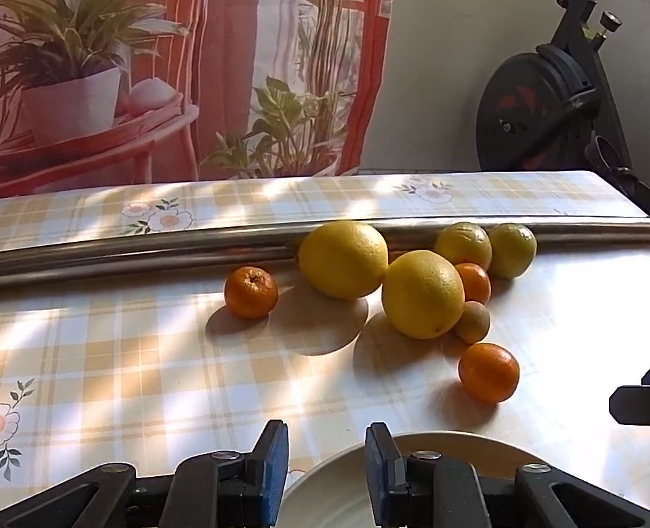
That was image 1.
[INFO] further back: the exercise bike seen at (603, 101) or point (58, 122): the exercise bike seen at (603, 101)
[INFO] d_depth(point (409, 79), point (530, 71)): 219 mm
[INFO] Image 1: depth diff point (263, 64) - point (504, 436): 527 mm
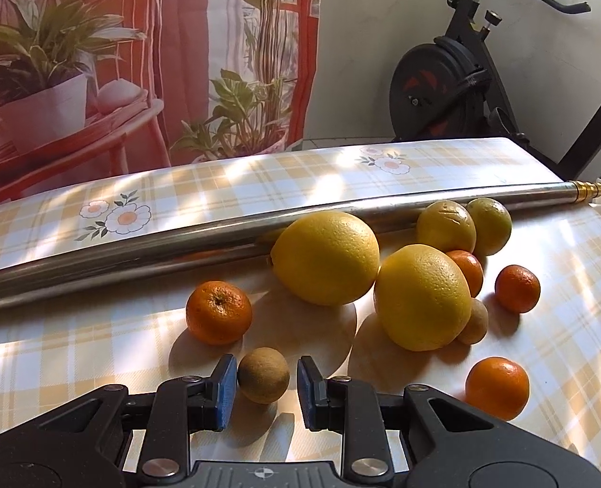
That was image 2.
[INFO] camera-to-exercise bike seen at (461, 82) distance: 952 mm
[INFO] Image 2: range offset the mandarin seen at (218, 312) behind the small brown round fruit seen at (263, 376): 32 mm
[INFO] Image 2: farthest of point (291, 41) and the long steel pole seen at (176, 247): point (291, 41)
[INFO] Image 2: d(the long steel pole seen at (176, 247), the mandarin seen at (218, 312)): 57 mm
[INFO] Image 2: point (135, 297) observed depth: 200 mm
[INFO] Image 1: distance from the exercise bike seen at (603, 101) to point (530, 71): 258 mm
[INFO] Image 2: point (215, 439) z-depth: 145 mm
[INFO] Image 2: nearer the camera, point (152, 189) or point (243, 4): point (152, 189)
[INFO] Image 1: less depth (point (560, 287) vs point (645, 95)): point (560, 287)
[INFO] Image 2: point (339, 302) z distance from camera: 196 mm
